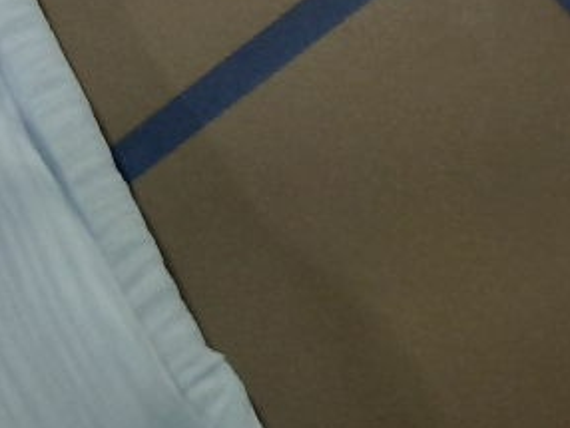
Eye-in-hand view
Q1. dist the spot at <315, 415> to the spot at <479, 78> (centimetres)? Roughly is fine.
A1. About 8 centimetres

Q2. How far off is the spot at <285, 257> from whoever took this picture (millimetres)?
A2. About 191 millimetres

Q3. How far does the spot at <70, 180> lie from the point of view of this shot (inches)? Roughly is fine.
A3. About 8 inches

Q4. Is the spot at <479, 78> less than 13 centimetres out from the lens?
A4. No

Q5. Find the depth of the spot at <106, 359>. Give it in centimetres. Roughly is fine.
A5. About 19 centimetres

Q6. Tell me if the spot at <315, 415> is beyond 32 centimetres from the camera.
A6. No

